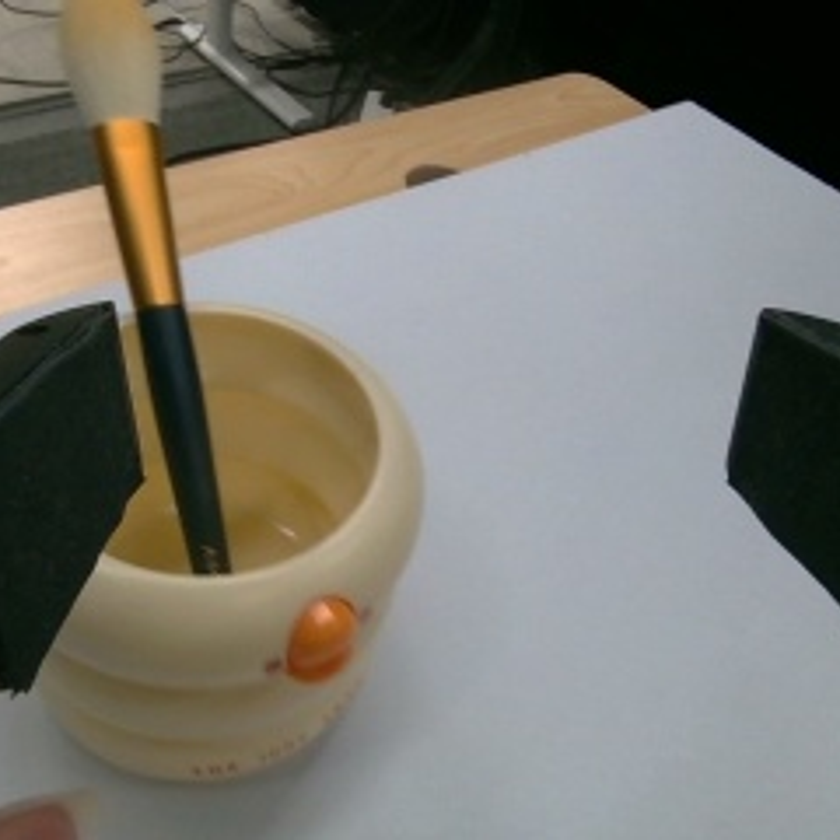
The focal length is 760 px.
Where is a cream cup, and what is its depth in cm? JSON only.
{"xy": [204, 670], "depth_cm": 14.9}
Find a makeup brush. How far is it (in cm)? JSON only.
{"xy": [110, 50], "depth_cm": 17.8}
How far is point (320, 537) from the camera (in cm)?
24.1
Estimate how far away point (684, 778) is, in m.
0.239
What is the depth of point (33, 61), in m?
1.758
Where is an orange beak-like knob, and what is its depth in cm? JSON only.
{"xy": [323, 638], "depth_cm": 15.1}
